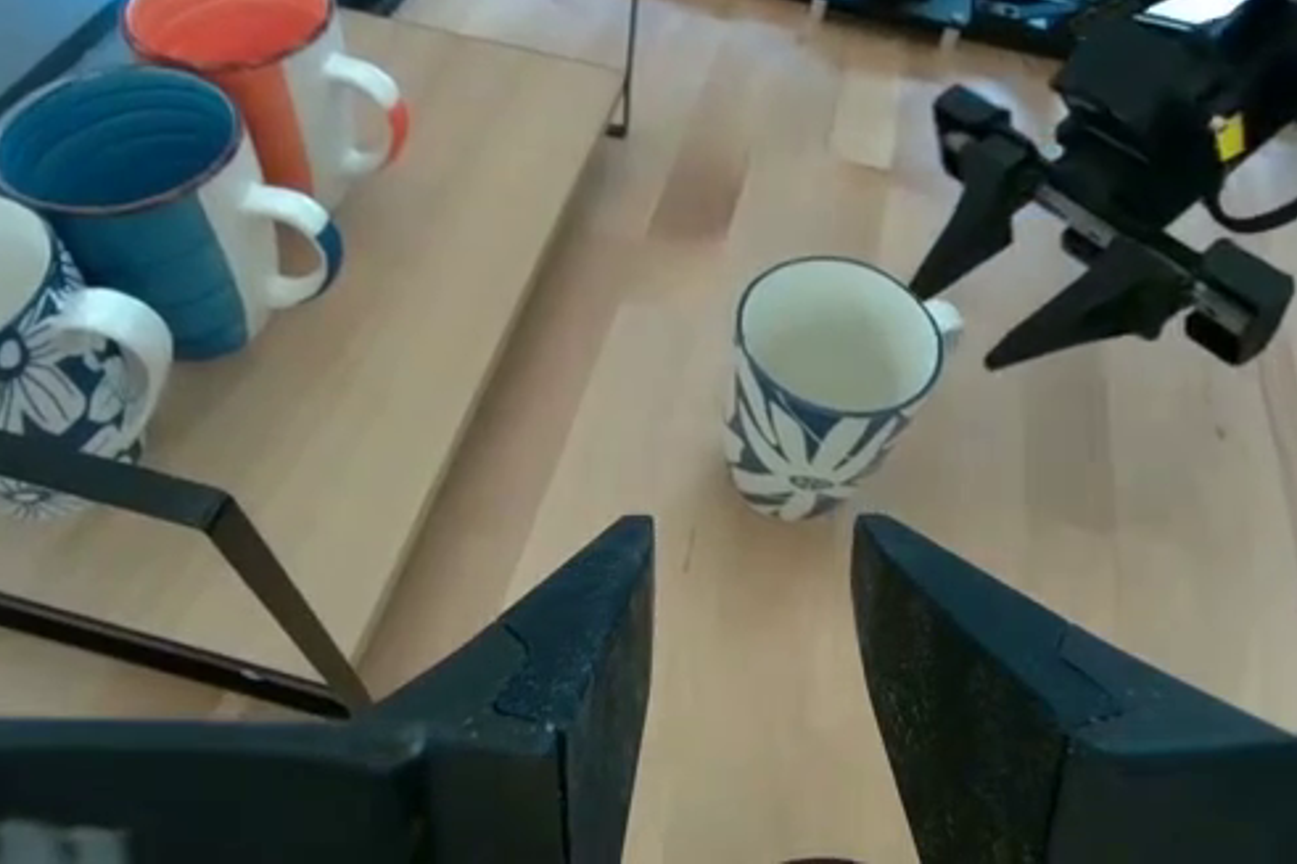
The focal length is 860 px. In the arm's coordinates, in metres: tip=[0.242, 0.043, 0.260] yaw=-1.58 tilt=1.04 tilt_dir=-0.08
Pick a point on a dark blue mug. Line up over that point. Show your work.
Dark blue mug: pixel (120, 149)
Spot straight below the gripper: below the picture
Offset right in the picture ≈ -0.227 m
Offset up in the picture ≈ 0.252 m
Picture right, in the arm's axes = (cos(yaw), sin(yaw)) = (cos(-1.58), sin(-1.58)) = (-0.009, -1.000)
Picture up, in the arm's axes = (-sin(yaw), cos(yaw)) = (1.000, -0.009)
Move = offset right · picture right + offset up · picture up = -0.227 · (-0.009, -1.000) + 0.252 · (1.000, -0.009) = (0.254, 0.225) m
Target = tip + move = (0.242, 0.043) + (0.254, 0.225) = (0.496, 0.268) m
Distance to move = √(0.254² + 0.225²) = 0.339 m
Already lined up (within 0.02 m)? 0.339 ≥ 0.02, so no
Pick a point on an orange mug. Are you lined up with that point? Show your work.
Orange mug: pixel (231, 17)
Spot straight below the gripper: below the picture
Offset right in the picture ≈ -0.201 m
Offset up in the picture ≈ 0.331 m
Picture right, in the arm's axes = (cos(yaw), sin(yaw)) = (cos(-1.58), sin(-1.58)) = (-0.009, -1.000)
Picture up, in the arm's axes = (-sin(yaw), cos(yaw)) = (1.000, -0.009)
Move = offset right · picture right + offset up · picture up = -0.201 · (-0.009, -1.000) + 0.331 · (1.000, -0.009) = (0.333, 0.198) m
Target = tip + move = (0.242, 0.043) + (0.333, 0.198) = (0.575, 0.241) m
Distance to move = √(0.333² + 0.198²) = 0.387 m
Lined up (within 0.02 m)? 0.387 ≥ 0.02, so no
